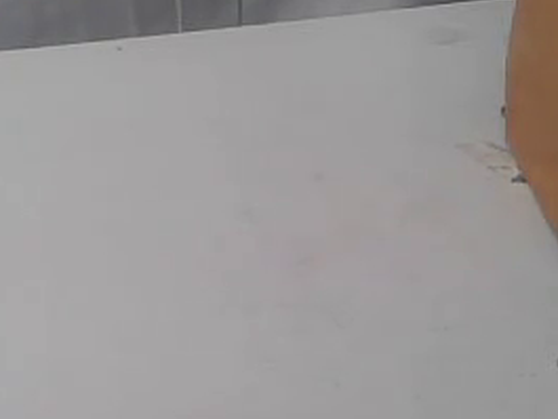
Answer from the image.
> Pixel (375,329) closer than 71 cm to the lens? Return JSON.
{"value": true}
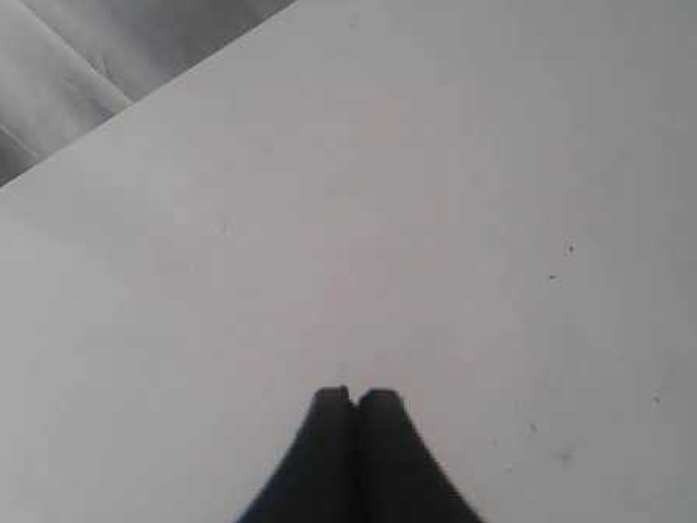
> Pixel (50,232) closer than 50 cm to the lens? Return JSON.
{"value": false}
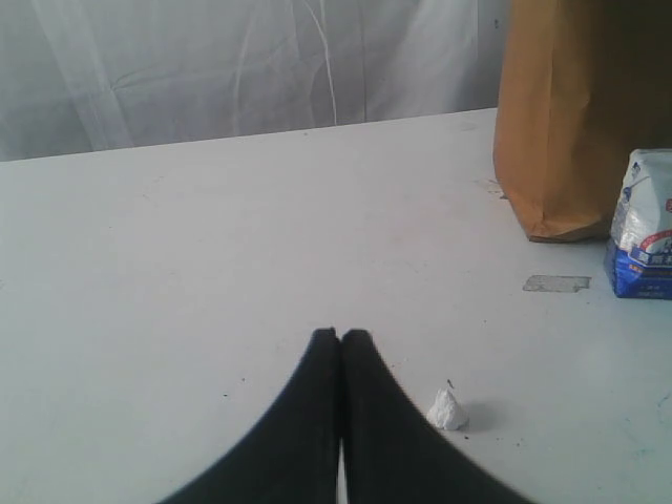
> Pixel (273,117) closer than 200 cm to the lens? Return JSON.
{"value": true}
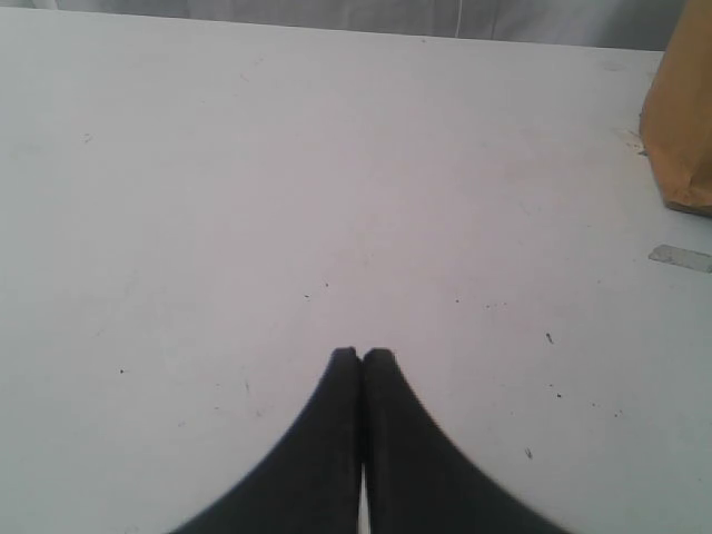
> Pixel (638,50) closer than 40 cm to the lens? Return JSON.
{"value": false}
